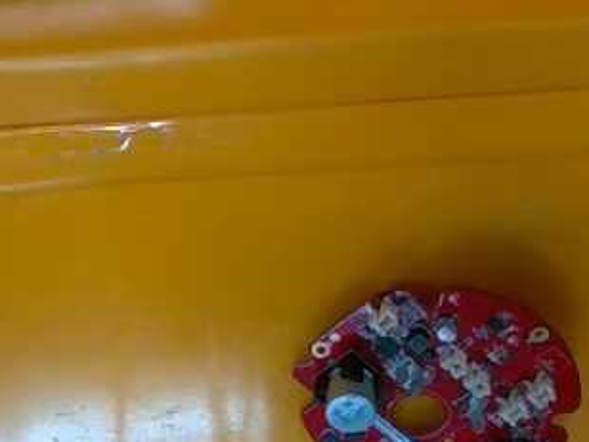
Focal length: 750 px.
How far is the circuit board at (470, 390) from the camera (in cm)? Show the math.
Real span ≈ 8.7 cm
Edges: (314, 399), (579, 385)
Span in the image = √((579 − 314)² + (399 − 385)²) = 265 px
Distance from the camera = focal length × real span / span in the image = 750 × 8.7 / 265 = 24.6 cm
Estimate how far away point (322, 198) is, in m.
0.23
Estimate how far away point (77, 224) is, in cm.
23.4
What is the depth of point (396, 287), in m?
0.25
